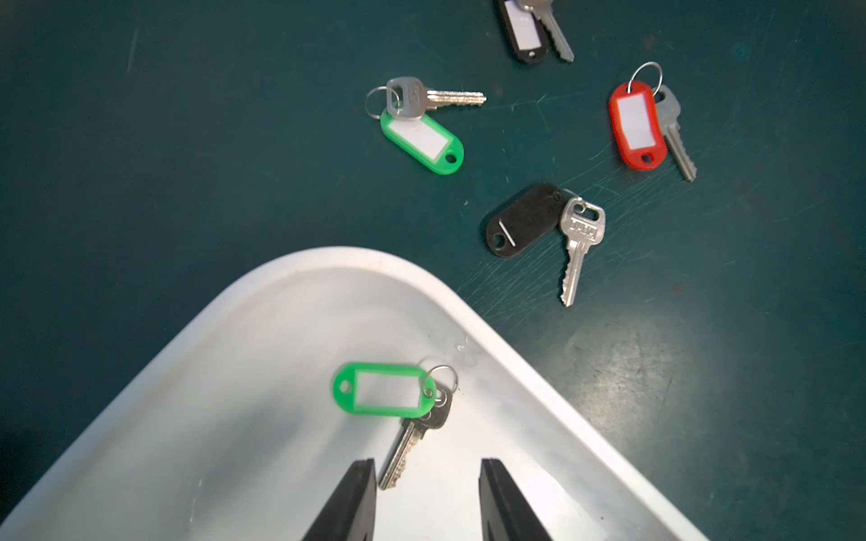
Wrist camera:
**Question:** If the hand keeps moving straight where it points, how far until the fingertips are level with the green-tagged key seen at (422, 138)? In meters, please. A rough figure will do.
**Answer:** About 0.11 m

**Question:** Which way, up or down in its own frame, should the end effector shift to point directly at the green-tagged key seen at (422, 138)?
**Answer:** Up

